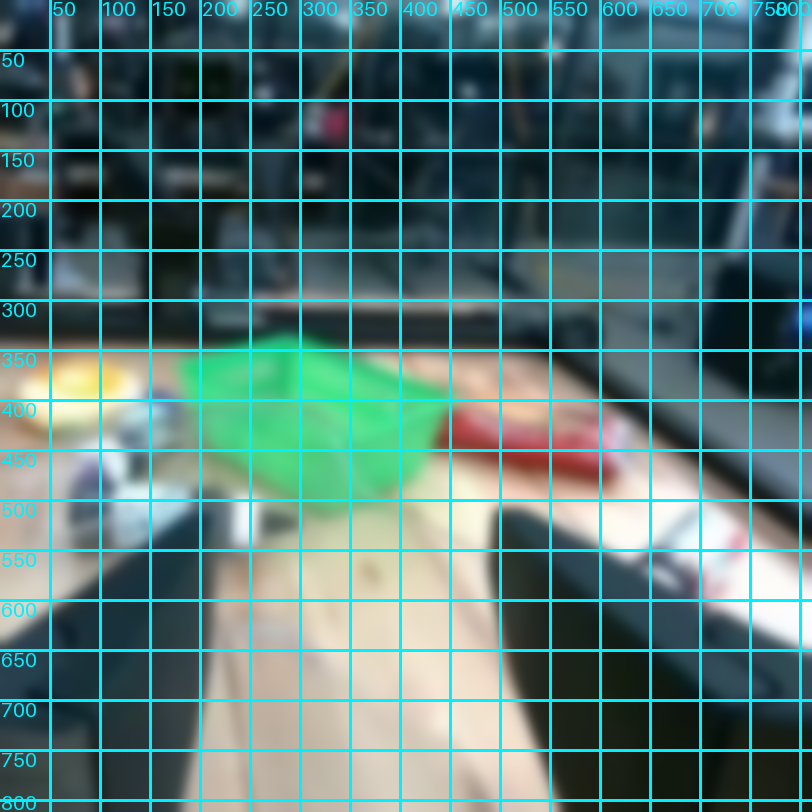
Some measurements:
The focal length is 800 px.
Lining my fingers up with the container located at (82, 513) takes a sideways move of 12 centimetres to the left.
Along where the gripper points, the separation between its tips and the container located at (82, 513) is 26 centimetres.
